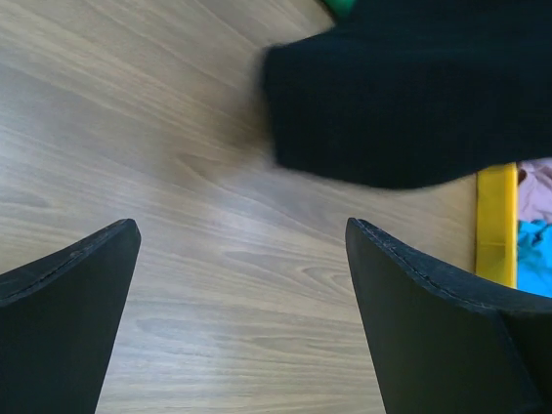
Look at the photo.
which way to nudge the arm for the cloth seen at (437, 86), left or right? right
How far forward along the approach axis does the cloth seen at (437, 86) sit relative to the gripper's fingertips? approx. 9.0cm
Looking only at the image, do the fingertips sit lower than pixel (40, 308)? no
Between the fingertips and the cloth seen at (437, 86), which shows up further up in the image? the cloth seen at (437, 86)
